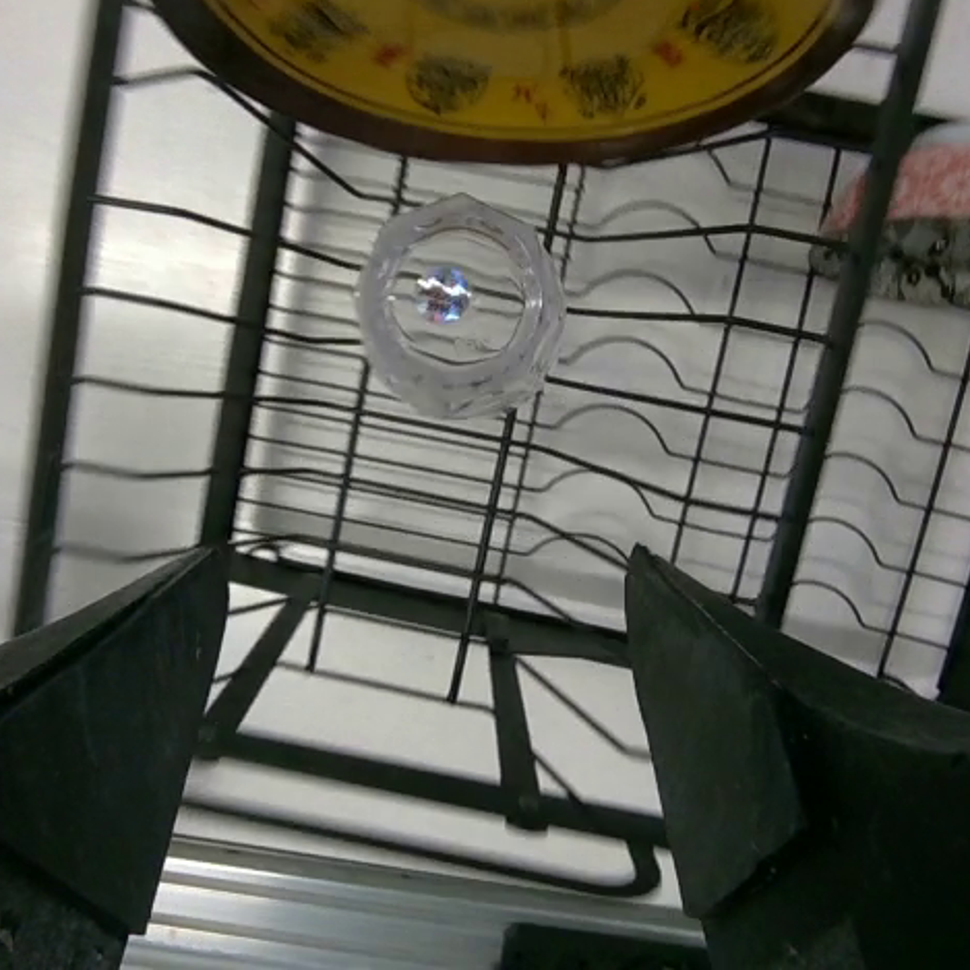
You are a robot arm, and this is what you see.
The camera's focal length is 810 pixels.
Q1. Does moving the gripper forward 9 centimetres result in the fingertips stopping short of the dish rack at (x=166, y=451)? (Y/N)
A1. Y

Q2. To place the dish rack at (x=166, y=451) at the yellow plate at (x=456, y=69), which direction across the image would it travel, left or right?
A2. right

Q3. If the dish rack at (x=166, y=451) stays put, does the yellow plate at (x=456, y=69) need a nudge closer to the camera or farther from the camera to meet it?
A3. farther

